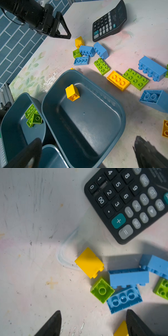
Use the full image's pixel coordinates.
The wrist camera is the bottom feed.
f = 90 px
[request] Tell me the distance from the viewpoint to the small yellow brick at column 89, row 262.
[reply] 15.4 cm.
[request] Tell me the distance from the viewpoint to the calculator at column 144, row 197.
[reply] 14.3 cm.
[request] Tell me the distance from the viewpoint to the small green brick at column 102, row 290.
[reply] 17.2 cm.
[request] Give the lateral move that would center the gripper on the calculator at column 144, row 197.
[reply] 7.9 cm to the right.
